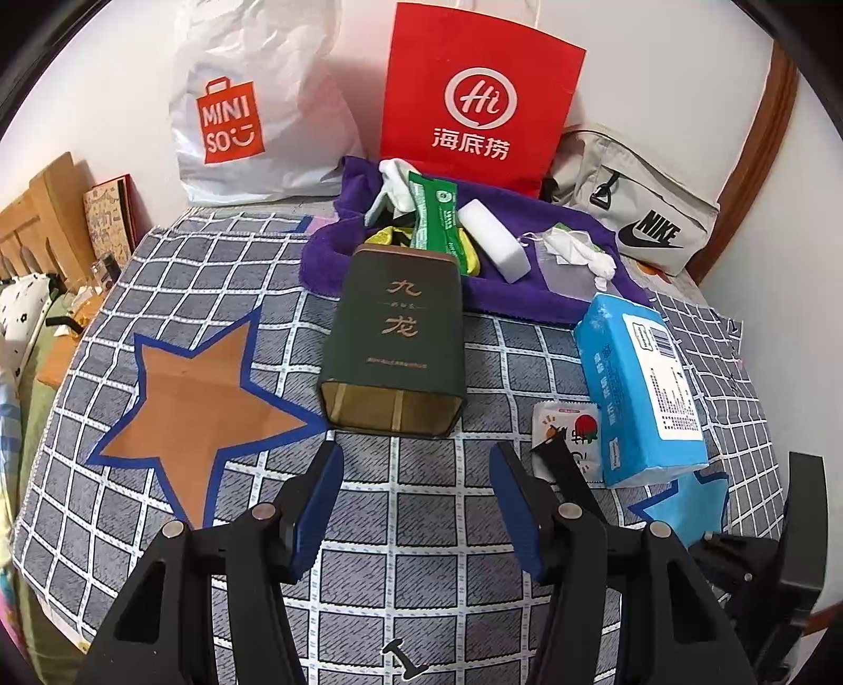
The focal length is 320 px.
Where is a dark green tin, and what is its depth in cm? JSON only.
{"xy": [395, 343], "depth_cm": 17.4}
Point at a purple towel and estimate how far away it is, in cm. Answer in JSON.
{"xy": [527, 301], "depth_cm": 26.4}
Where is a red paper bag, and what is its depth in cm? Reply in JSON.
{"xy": [474, 100], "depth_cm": 28.3}
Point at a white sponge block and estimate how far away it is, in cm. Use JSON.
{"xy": [496, 240], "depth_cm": 27.6}
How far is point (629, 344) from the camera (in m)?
0.215
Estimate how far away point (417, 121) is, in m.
0.313
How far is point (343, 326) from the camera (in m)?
0.177
